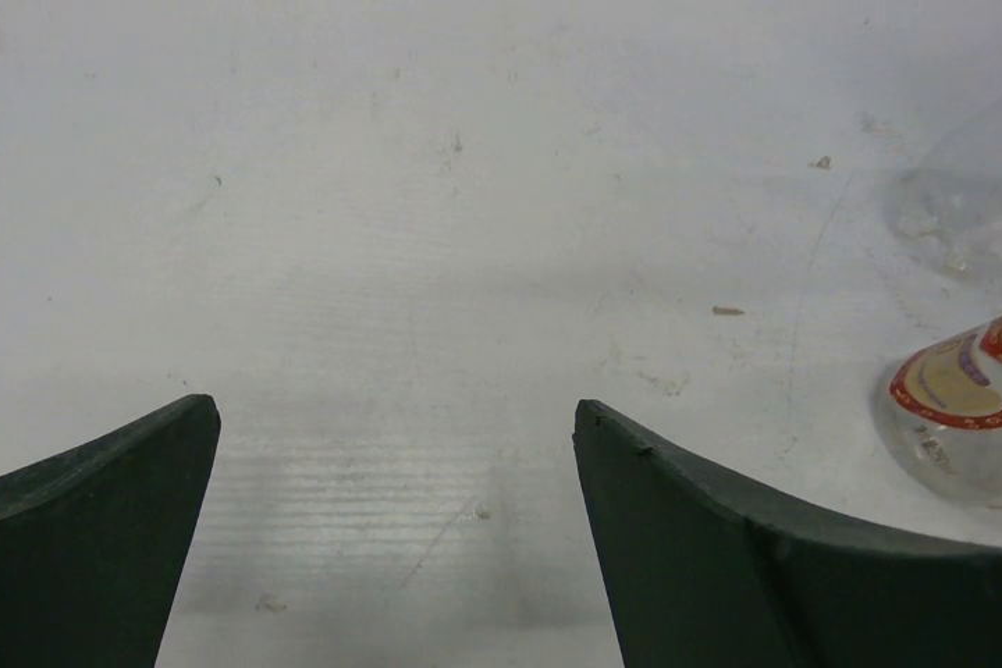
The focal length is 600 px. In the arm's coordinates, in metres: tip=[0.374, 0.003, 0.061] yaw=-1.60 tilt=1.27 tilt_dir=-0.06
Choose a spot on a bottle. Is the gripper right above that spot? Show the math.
Bottle: pixel (944, 390)
Spot straight below the gripper: (384, 453)
Gap right in the picture ≈ 0.181 m
Gap up in the picture ≈ 0.020 m
Picture right, in the arm's axes = (cos(yaw), sin(yaw)) = (cos(-1.60), sin(-1.60)) = (-0.029, -1.000)
Picture up, in the arm's axes = (-sin(yaw), cos(yaw)) = (1.000, -0.029)
Move = gap right × picture right + gap up × picture up = 0.181 × (-0.029, -1.000) + 0.020 × (1.000, -0.029) = (0.015, -0.182) m
Goal = tip + move = (0.374, 0.003) + (0.015, -0.182) = (0.389, -0.179) m
Length of the move = √(0.015² + (-0.182)²) = 0.183 m
Lined up (within 0.02 m)? 0.183 ≥ 0.02, so no
